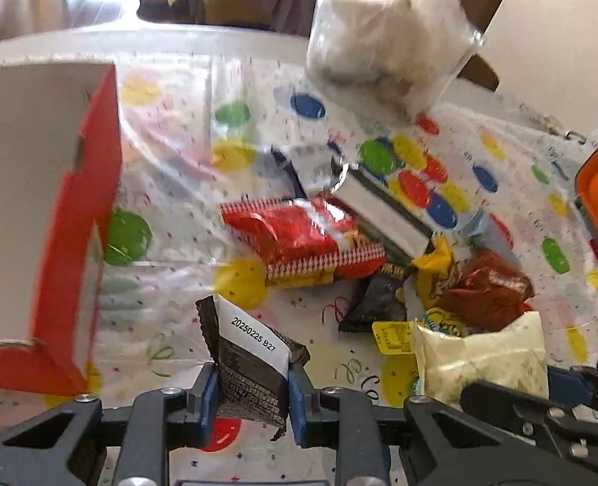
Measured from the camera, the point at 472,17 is 206.0 centimeters away.
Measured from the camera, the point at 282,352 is 14.5 centimeters away.
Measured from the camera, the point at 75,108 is 25.7 centimeters away.
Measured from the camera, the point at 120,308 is 24.6 centimeters away.
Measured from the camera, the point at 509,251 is 38.8 centimeters away.
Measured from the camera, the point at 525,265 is 40.4 centimeters away.
